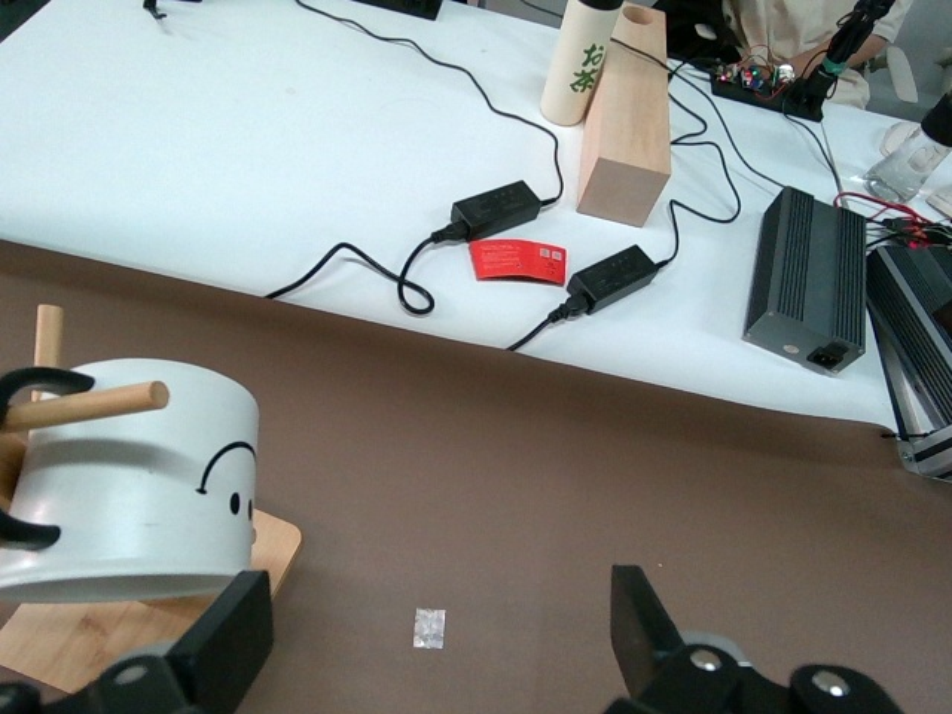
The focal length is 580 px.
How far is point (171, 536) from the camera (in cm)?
21.2
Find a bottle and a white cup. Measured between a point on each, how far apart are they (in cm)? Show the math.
Bottle: pixel (592, 37), depth: about 75.4 cm
White cup: pixel (146, 491), depth: about 21.4 cm
Difference across the image: about 54.9 cm
Depth difference = 75.4 - 21.4 = 54.0 cm
Distance = sqrt(difference across the image^2 + depth difference^2) = sqrt(54.9^2 + 54.0^2) = 77.0 cm
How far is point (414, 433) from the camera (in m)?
0.56
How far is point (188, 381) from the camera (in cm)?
24.1
